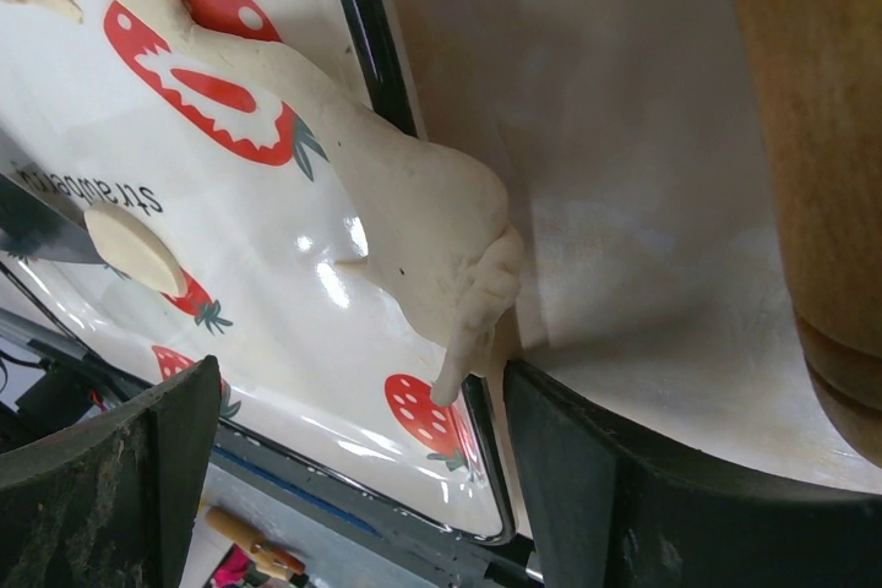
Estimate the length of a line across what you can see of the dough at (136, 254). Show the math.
Real size ~ 5.0 cm
Opposite edges: (90, 209), (179, 297)
Apparent size = sqrt((179 - 90)**2 + (297 - 209)**2) = 125 px
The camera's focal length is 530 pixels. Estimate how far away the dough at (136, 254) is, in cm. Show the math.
Distance from the camera = focal length * real size / apparent size = 530 * 5.0 / 125 = 21.2 cm
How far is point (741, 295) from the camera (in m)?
0.10
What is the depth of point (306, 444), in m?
0.28
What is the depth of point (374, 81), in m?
0.08
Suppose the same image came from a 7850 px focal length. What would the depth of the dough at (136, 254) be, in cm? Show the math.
Distance from the camera = focal length * real size / apparent size = 7850 * 5.0 / 125 = 314.0 cm
